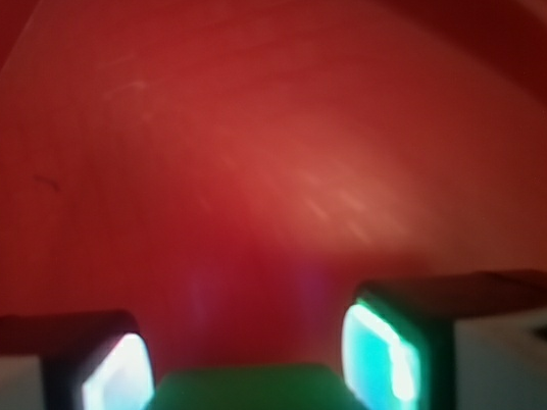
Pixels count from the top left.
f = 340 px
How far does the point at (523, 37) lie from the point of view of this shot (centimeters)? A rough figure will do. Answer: Roughly 9 cm.
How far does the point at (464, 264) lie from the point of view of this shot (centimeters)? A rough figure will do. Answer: Roughly 9 cm.
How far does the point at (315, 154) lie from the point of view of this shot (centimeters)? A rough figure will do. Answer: Roughly 9 cm.
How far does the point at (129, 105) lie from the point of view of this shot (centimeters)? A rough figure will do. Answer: Roughly 9 cm.
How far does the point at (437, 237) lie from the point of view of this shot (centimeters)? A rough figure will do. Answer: Roughly 9 cm.
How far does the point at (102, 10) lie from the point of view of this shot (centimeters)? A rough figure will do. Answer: Roughly 9 cm.
